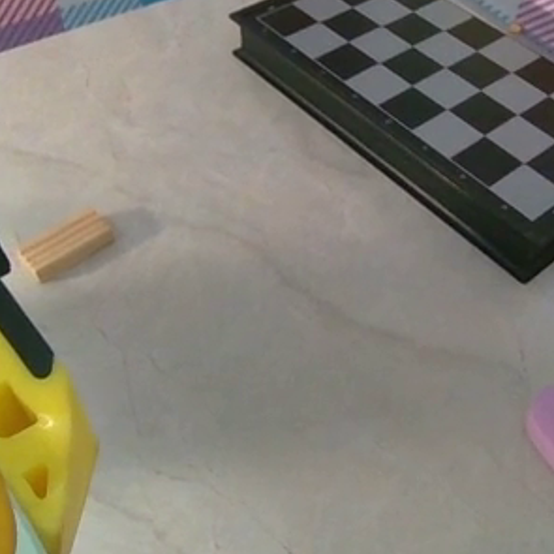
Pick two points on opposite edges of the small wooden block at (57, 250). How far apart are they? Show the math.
Physical span ≈ 6.2 cm
Endpoints: (27, 267), (110, 222)
Span in the image = √((110 - 27)² + (267 - 222)²) = 94 px
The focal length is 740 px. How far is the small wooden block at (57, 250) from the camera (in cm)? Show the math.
Distance from the camera = focal length · physical span / span in the image = 740 · 6.2 / 94 = 48.8 cm
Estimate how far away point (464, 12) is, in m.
0.686
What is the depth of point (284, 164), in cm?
59.8
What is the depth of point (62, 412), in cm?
14.4
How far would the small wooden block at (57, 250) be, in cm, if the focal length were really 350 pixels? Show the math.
Distance from the camera = focal length · physical span / span in the image = 350 · 6.2 / 94 = 23.1 cm
